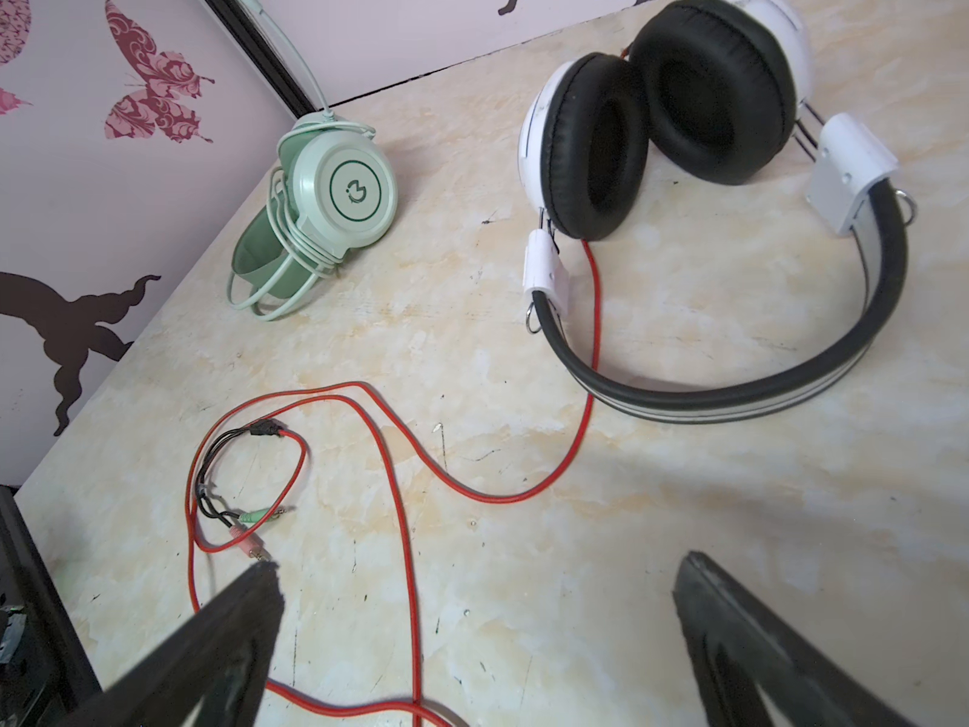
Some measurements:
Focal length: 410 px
Suppose each object is pasted where the other one was. Is the mint-green headset located at (331, 203) now to the left or right of the white-and-black headset located at (710, 86)?
right
In a depth visualization where nearer surfaces are drawn brighter, which would appear brighter, the mint-green headset located at (331, 203) or the white-and-black headset located at (710, 86)?
the white-and-black headset
If this photo were printed on clear film and viewed from the front, would the white-and-black headset located at (710, 86) be on the right or left of the mint-green headset located at (331, 203)?
right
Would a stick that only spans the distance from the camera to the white-and-black headset located at (710, 86) be long enough to touch the mint-green headset located at (331, 203) from the camera?
no
